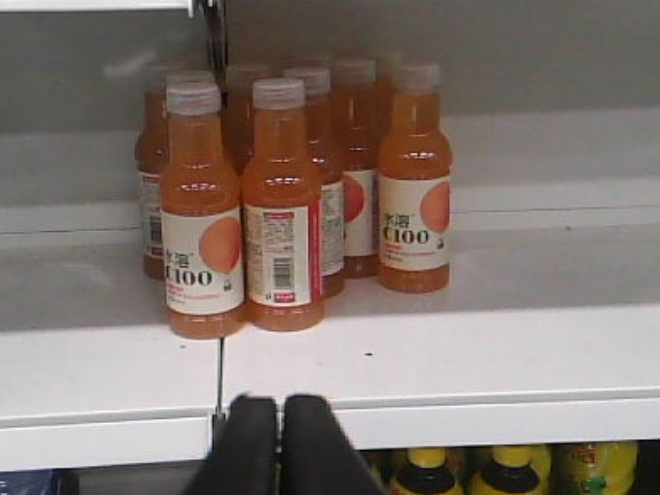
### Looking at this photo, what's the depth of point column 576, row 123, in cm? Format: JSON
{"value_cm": 87.8}

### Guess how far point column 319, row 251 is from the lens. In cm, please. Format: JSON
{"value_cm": 66.2}

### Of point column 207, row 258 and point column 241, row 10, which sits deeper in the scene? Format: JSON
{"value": "point column 241, row 10"}

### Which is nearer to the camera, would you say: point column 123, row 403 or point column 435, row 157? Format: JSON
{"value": "point column 123, row 403"}

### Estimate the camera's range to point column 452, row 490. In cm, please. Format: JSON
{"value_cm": 68.6}

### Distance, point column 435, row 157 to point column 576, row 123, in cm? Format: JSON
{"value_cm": 24.3}

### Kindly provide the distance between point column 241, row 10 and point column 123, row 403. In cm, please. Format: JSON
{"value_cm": 42.4}

